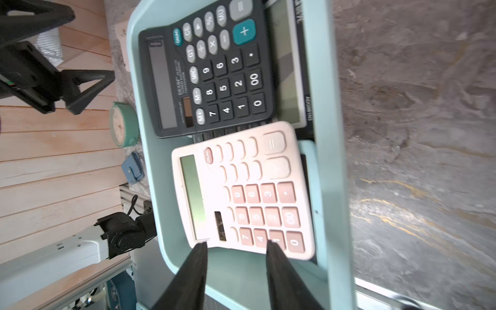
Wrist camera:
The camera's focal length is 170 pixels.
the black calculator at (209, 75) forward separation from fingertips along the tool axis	13.7 centimeters.
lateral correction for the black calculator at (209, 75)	Left 3.2 centimeters.
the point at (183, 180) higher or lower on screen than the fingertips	Higher.
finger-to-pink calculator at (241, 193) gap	8.6 centimeters.
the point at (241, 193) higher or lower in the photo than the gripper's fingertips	Higher.
